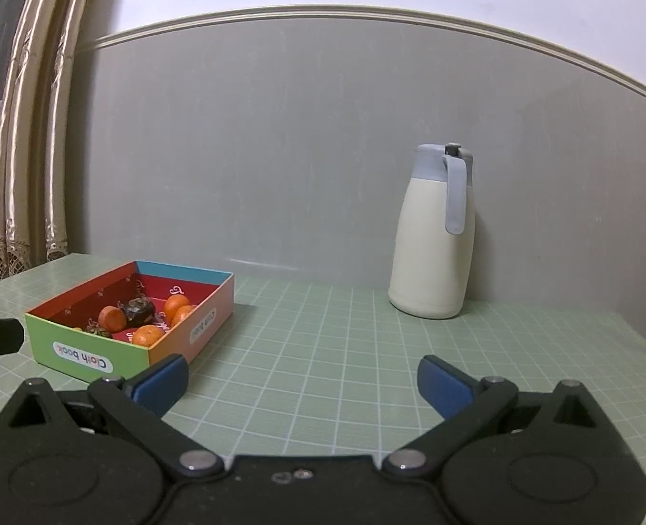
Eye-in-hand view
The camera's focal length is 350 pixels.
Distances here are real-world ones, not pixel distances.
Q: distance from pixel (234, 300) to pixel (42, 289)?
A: ~0.341 m.
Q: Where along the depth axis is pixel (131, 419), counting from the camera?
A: ~0.064 m.
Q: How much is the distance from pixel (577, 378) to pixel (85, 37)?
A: ~1.245 m.
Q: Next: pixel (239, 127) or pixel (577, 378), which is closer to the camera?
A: Pixel (577, 378).
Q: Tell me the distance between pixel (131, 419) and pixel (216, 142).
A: ~0.672 m.
